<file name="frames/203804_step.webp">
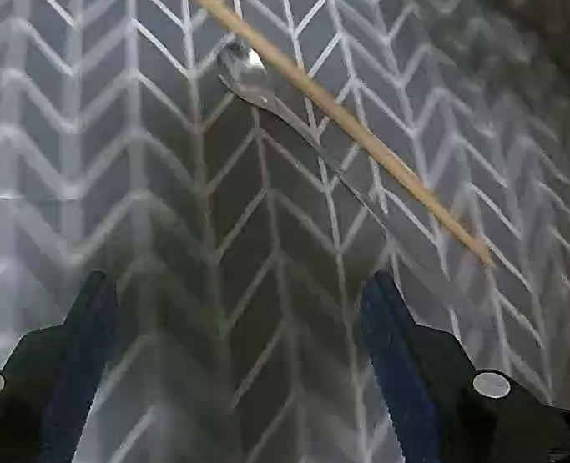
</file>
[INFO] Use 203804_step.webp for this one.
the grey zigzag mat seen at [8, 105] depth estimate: 19.5 centimeters
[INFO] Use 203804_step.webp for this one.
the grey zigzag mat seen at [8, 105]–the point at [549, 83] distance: 32.7 centimeters
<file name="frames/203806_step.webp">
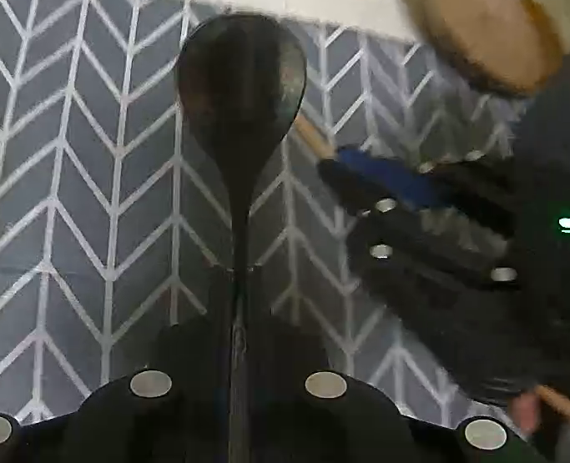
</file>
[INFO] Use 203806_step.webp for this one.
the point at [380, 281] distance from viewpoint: 19.9 centimeters
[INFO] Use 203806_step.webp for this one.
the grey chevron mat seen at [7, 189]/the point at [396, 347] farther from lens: the point at [396, 347]
